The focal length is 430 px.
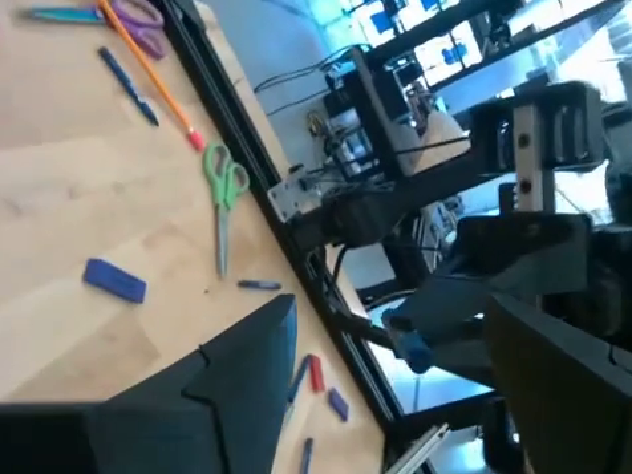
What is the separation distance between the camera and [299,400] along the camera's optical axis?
52.0 centimetres

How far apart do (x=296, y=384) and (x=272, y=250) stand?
0.180 meters

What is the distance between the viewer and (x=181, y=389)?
0.062 m

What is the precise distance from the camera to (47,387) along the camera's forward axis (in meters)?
0.284

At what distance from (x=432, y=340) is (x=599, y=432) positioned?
87 mm

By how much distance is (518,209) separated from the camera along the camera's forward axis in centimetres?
18.1

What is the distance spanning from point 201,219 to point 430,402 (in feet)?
1.577

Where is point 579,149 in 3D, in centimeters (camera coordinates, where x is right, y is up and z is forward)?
(10.7, 3.6, 16.5)

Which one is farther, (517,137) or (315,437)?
(315,437)

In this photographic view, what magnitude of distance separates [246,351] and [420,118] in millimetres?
1078

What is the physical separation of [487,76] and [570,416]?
100.7cm

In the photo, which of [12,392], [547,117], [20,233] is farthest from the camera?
[20,233]

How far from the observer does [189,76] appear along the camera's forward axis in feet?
1.889

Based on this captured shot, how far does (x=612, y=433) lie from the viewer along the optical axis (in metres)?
0.058

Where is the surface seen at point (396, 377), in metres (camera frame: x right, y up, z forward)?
(0.146, -0.255, 0.766)

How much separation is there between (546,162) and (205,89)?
49.8 cm

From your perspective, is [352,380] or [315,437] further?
[352,380]

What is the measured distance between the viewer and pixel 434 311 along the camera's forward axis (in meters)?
0.148

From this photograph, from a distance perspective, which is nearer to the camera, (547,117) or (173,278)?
(547,117)

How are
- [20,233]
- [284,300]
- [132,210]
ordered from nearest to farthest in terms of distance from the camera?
1. [284,300]
2. [20,233]
3. [132,210]

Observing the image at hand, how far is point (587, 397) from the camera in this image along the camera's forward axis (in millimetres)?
64

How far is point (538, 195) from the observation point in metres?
0.178

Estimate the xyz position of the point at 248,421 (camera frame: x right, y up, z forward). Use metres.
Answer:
(-0.011, -0.031, 0.072)
